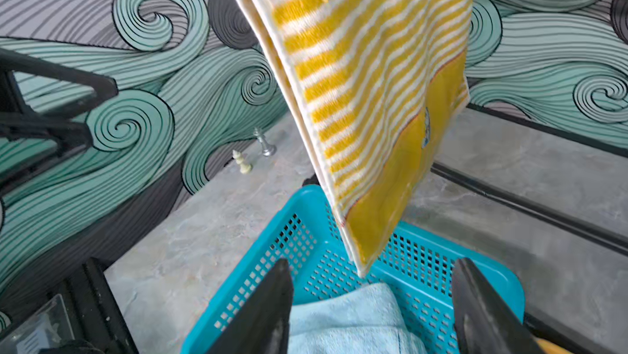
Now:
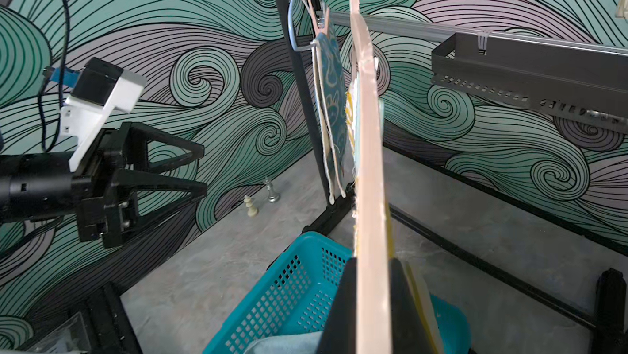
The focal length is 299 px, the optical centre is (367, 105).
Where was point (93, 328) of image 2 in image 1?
[76, 309]
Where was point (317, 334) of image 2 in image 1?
[329, 302]
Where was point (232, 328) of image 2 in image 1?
[222, 305]
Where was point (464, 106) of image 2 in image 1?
[488, 20]
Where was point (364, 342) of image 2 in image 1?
moved
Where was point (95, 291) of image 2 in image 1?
[76, 268]
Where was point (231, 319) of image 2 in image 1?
[221, 293]
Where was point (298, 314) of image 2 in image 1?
[304, 279]
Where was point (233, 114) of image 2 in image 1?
[207, 58]
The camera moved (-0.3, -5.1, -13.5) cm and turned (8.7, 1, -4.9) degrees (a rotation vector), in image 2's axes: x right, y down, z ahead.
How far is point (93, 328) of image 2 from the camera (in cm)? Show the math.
Same point in image 1: (76, 309)
Lens distortion: small, but non-square pixels can throw off triangulation
Depth by eye ≈ 59.0 cm
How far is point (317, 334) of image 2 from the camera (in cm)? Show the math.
Same point in image 1: (329, 302)
Lens distortion: small, but non-square pixels can throw off triangulation
Depth by eye ≈ 53.4 cm
